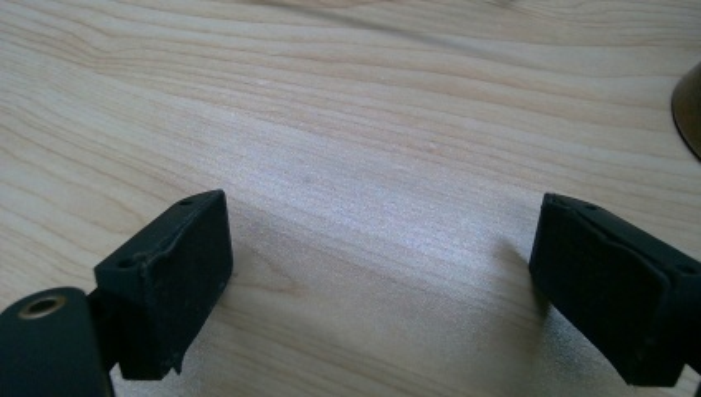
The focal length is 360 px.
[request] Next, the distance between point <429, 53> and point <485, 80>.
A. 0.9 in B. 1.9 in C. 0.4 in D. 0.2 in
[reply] A.
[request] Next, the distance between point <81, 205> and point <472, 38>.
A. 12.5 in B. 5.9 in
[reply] B.
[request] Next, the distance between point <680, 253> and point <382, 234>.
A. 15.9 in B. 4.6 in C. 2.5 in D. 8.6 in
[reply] C.
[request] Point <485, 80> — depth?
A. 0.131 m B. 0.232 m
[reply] A.
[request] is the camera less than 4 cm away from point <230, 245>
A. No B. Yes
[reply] A.
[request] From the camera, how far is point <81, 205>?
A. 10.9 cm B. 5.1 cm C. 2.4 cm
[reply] A.
